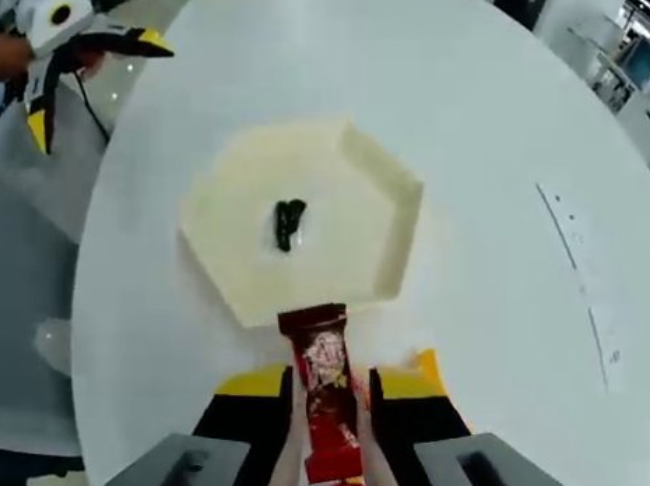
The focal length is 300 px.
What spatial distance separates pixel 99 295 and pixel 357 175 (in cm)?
29.4

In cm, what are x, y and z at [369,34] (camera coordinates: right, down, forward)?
(8.6, -41.4, 47.6)

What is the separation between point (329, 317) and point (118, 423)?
0.752ft

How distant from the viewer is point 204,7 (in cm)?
56.4

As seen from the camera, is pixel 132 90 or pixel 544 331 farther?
pixel 132 90

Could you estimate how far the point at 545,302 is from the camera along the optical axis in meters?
0.249

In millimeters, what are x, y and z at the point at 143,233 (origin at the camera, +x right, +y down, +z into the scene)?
(-187, -9, 265)

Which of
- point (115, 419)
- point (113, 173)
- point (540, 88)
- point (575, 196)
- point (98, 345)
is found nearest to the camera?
point (115, 419)

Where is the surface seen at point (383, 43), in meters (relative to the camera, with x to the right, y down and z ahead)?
(0.108, -0.374, 0.458)

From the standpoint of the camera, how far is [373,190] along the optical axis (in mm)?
290

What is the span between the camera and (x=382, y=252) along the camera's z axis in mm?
260

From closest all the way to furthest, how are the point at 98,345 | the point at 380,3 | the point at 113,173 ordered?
1. the point at 98,345
2. the point at 113,173
3. the point at 380,3

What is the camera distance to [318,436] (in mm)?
122

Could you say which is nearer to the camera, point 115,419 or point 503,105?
point 115,419

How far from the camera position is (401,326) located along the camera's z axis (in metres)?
0.238

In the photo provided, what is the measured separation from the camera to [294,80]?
0.382 metres

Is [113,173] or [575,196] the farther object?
[575,196]

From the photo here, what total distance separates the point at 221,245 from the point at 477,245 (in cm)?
25.0

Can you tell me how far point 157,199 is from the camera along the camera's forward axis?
0.931 feet

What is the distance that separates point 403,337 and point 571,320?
0.210m

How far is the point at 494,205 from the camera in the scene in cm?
29.9

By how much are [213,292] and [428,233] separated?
20.8cm

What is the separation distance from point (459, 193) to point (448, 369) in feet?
0.620
